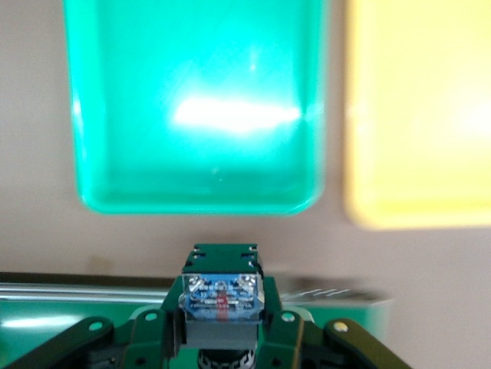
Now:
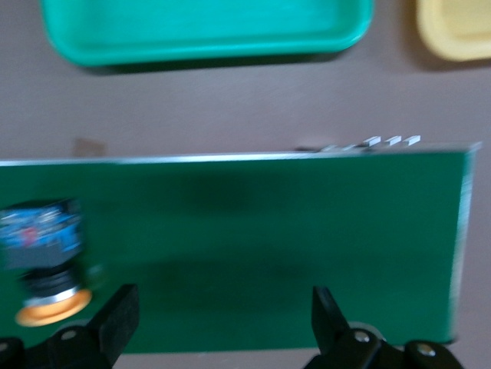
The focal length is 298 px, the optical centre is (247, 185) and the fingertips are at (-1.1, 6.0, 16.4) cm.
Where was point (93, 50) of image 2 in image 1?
[112, 202]
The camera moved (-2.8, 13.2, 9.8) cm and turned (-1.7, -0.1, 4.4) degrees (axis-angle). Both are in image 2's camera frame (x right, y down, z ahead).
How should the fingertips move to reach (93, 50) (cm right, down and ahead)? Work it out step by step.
Same point in image 1: (112, 202)
Lens distortion: small
Corrected for the turn = (112, 202) rotated by (1.7, 0.1, -4.4) degrees = (114, 203)
Parallax in y = 203 − 50 = 153 px
Pixels from centre = 203 − 185 = 18 px
Depth = (focal length × move down − pixels from centre × move ahead) / parallax = (298 × 13.2 − 18 × 9.8) / 153 = (3933.6 − 176.4) / 153 = 3757.2 / 153 = 24.6 cm
Right of the camera ≈ -12.9 cm
Down from the camera ≈ -11.3 cm
Offset = (right, down, depth) − fingertips = (-12.9, -11.3, 24.6) − (-1.1, 6.0, 16.4) = (-11.8, -17.3, 8.2) cm
Between the fingers? no
